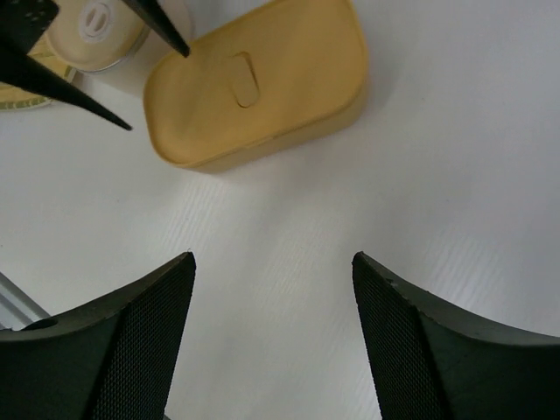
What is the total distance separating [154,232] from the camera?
1.134ft

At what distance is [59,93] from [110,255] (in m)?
0.204

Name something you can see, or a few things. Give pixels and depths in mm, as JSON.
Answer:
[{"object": "round container", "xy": [96, 26], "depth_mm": 296}, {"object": "lunch box", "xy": [258, 83], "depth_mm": 264}]

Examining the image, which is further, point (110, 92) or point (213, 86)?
point (110, 92)

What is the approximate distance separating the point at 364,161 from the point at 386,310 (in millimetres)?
197

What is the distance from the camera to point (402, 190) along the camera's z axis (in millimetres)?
272

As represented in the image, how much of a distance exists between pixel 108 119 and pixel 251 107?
102 millimetres

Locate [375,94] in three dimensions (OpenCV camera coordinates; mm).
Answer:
(79, -98, 282)

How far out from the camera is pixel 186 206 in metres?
0.335

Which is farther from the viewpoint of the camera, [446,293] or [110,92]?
[110,92]

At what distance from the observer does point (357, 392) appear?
27.6 cm

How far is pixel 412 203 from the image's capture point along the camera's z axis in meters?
0.269

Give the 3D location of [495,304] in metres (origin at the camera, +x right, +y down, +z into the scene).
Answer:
(0.157, 0.066, 0.247)

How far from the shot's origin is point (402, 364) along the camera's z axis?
0.296 feet

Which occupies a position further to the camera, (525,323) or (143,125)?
(143,125)

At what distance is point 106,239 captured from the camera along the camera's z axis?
0.365 m

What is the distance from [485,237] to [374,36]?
18.4 cm

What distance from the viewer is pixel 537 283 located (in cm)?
24.0
